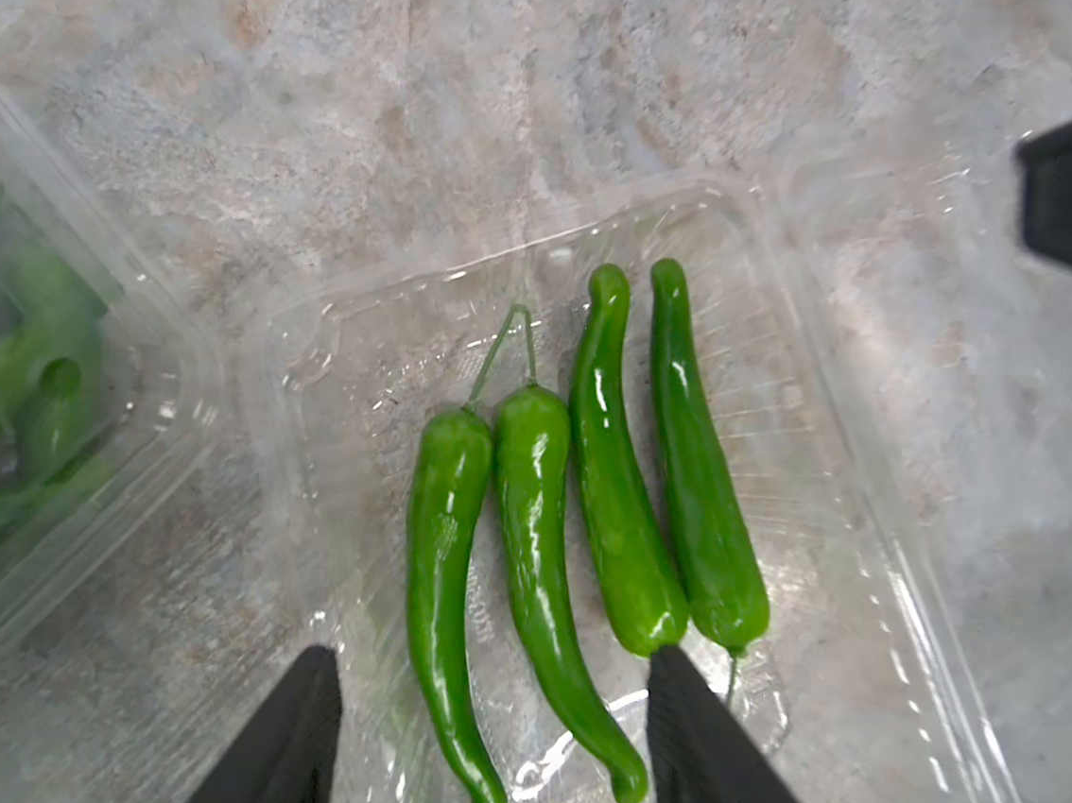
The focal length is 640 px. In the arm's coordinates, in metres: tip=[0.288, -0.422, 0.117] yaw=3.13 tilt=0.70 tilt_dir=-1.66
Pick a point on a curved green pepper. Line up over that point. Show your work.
Curved green pepper: pixel (719, 569)
Going straight down, the gripper lands at: (475, 569)
Offset right in the image ≈ 0.067 m
Offset up in the image ≈ 0.002 m
Image right, in the arm's axes = (cos(yaw), sin(yaw)) = (cos(3.13), sin(3.13)) = (-1.000, 0.012)
Image up, in the arm's axes = (-sin(yaw), cos(yaw)) = (-0.012, -1.000)
Move = offset right × image right + offset up × image up = 0.067 × (-1.000, 0.012) + 0.002 × (-0.012, -1.000) = (-0.067, -0.001) m
Target = tip + move = (0.288, -0.422) + (-0.067, -0.001) = (0.221, -0.423) m
Distance to move = √((-0.067)² + (-0.001)²) = 0.067 m
Already lined up (within 0.02 m)? 0.067 ≥ 0.02, so no
